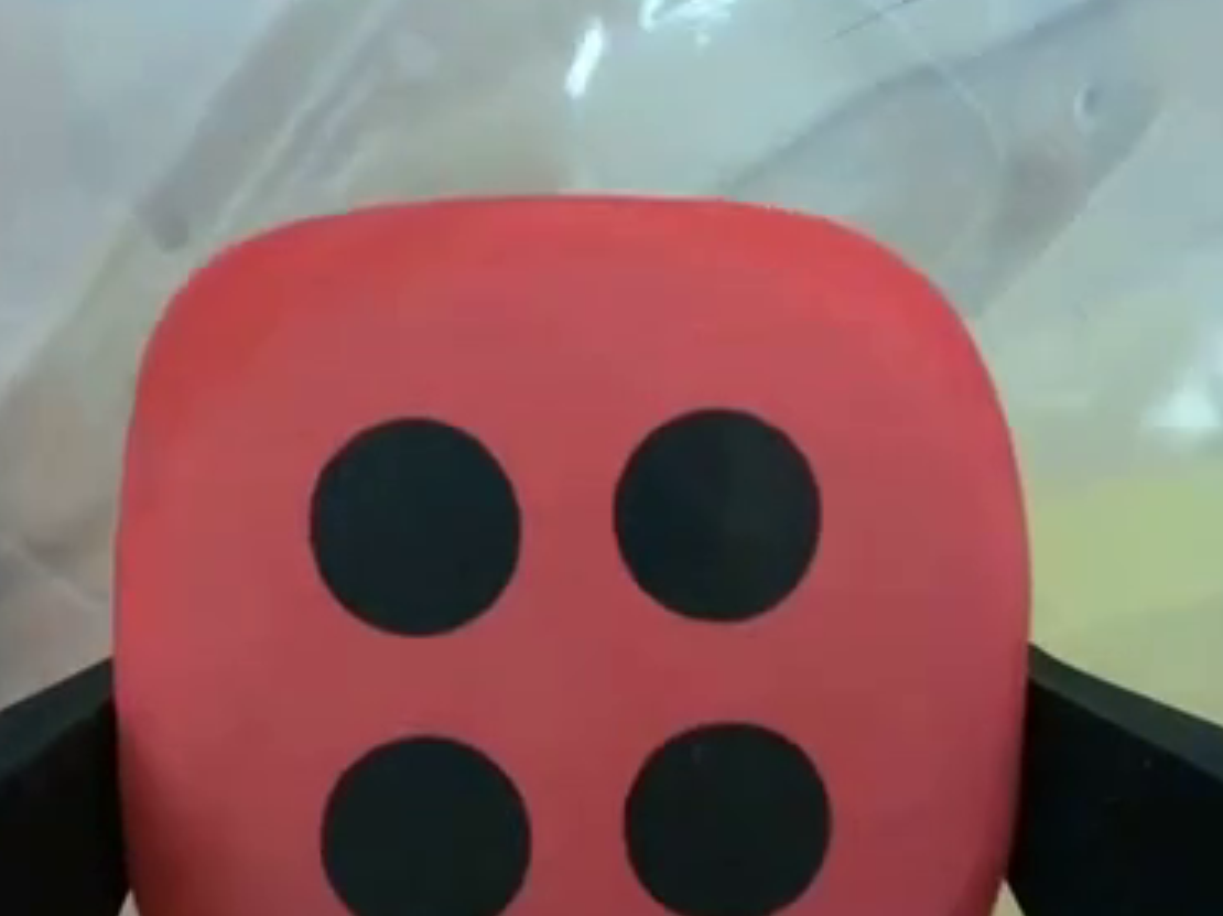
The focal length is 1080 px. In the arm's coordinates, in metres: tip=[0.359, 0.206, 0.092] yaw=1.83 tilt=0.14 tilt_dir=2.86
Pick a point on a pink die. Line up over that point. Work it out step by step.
Pink die: pixel (573, 626)
Where the gripper would land: (560, 690)
Offset right in the image ≈ -0.004 m
Offset up in the image ≈ 0.017 m
Image right, in the arm's axes = (cos(yaw), sin(yaw)) = (cos(1.83), sin(1.83)) = (-0.256, 0.967)
Image up, in the arm's axes = (-sin(yaw), cos(yaw)) = (-0.967, -0.256)
Move = offset right × image right + offset up × image up = -0.004 × (-0.256, 0.967) + 0.017 × (-0.967, -0.256) = (-0.015, -0.008) m
Target = tip + move = (0.359, 0.206) + (-0.015, -0.008) = (0.344, 0.198) m
Length of the move = √((-0.015)² + (-0.008)²) = 0.017 m
Lined up before the move (within 0.02 m)? 0.017 < 0.02, so yes
